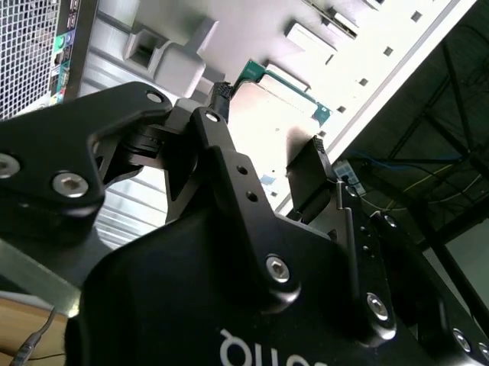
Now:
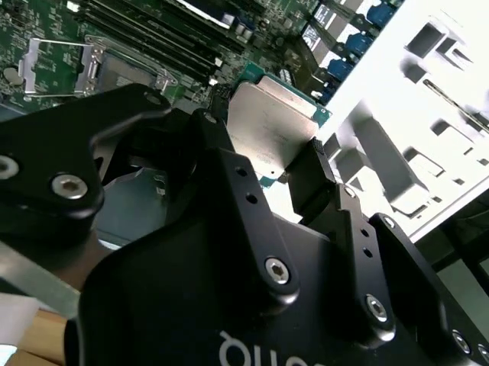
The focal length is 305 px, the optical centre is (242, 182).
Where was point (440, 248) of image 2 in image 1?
[413, 234]
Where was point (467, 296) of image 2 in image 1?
hidden
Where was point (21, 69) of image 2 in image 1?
out of view
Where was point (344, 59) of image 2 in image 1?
out of view
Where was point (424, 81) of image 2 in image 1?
out of view
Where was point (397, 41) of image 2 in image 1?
out of view
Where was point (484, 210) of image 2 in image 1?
[455, 193]
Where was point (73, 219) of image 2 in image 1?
on the gripper
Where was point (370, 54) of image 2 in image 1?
out of view
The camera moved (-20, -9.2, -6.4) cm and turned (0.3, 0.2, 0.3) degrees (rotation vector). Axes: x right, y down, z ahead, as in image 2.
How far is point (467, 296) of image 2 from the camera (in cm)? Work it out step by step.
Match in image 1: hidden, so can't triangulate
Depth ≈ 160.8 cm
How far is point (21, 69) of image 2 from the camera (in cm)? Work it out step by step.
Match in image 1: out of view, so can't triangulate
Depth ≈ 27.3 cm
